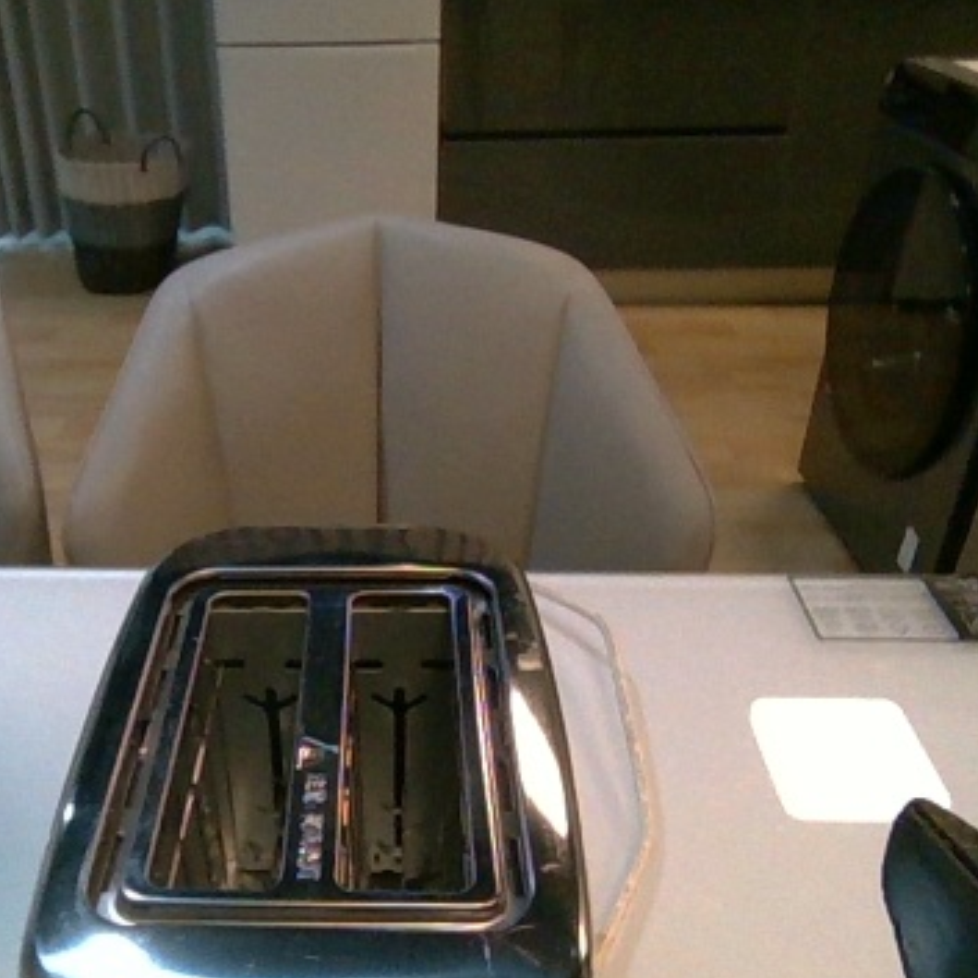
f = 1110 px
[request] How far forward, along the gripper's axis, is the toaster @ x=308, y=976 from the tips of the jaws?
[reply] About 11.1 centimetres.
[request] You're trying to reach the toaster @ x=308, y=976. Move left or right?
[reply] Left.
